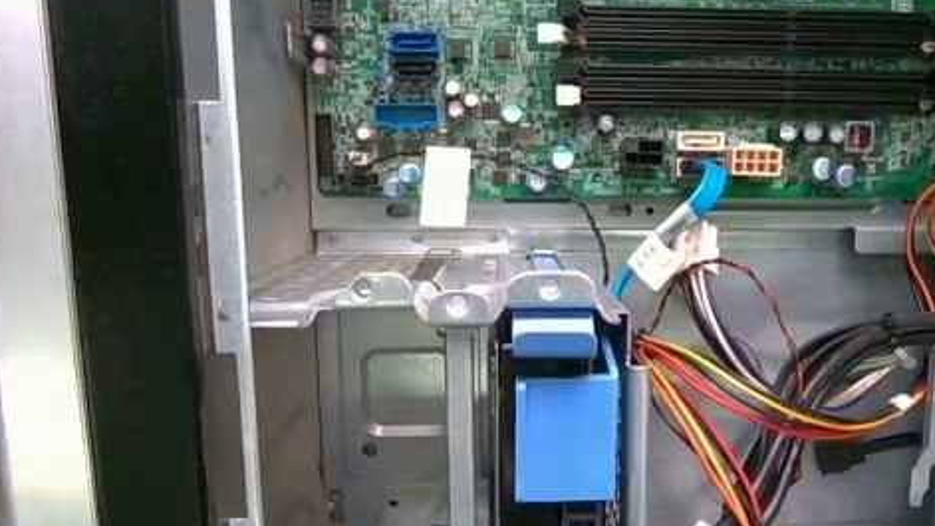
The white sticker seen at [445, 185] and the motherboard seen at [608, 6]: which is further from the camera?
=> The motherboard.
